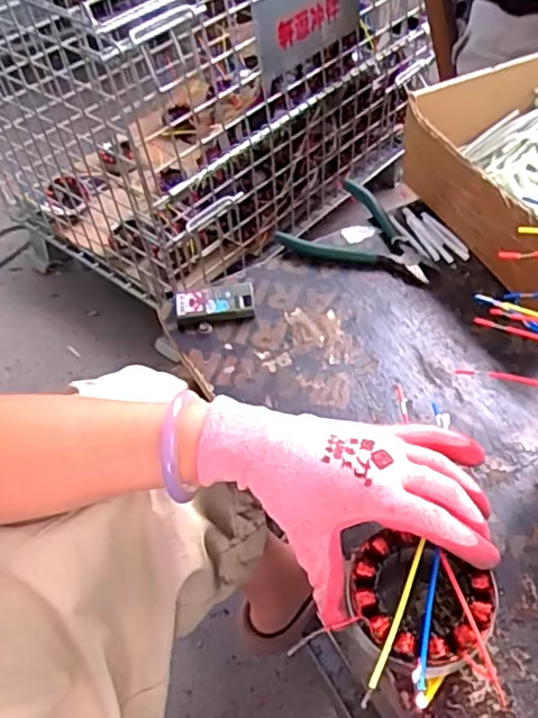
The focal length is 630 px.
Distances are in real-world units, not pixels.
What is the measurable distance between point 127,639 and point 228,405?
208mm

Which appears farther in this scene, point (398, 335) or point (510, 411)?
point (398, 335)

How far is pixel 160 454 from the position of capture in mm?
378

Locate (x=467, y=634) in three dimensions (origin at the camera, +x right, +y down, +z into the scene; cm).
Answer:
(11.1, 15.4, 33.3)

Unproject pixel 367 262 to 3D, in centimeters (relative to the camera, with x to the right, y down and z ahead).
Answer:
(9.1, -8.7, 57.8)

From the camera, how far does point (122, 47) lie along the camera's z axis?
2.863ft

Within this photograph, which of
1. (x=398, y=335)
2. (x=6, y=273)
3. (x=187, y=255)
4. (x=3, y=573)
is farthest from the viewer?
(x=6, y=273)

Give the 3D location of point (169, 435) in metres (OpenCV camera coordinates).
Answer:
(-0.059, 0.046, 0.378)

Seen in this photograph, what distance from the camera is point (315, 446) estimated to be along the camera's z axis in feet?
1.188

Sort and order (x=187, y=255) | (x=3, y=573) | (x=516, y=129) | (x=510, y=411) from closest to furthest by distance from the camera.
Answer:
1. (x=3, y=573)
2. (x=510, y=411)
3. (x=516, y=129)
4. (x=187, y=255)

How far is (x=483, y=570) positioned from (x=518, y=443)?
0.129 meters

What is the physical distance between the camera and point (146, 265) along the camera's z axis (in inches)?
48.39

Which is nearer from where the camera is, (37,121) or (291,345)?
(291,345)

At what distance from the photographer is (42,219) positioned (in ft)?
4.688

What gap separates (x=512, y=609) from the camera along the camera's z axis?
37.5 centimetres

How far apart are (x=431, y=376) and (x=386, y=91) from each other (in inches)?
39.17

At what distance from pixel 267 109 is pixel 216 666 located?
0.890 meters

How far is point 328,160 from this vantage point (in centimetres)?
129.3

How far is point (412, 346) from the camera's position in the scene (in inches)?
20.44

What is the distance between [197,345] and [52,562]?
0.698ft

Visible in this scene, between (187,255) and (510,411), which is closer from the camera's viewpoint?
(510,411)

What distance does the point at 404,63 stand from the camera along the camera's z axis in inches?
51.48

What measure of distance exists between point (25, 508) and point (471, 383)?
33.2cm
